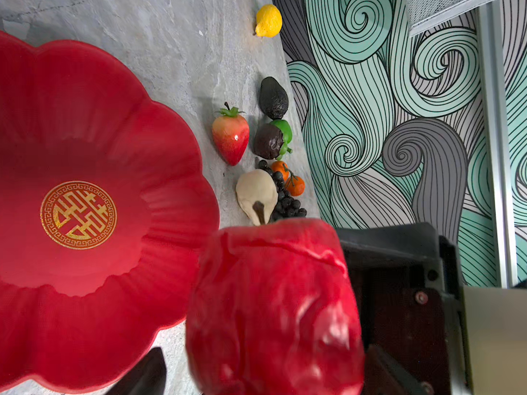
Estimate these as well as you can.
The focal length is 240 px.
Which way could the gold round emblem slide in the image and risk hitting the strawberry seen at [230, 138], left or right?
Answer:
right
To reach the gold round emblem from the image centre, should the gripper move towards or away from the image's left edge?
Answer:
towards
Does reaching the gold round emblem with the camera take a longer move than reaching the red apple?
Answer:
yes
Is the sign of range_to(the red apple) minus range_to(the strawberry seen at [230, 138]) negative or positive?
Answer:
negative
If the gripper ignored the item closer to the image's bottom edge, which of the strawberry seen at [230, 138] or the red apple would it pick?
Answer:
the strawberry
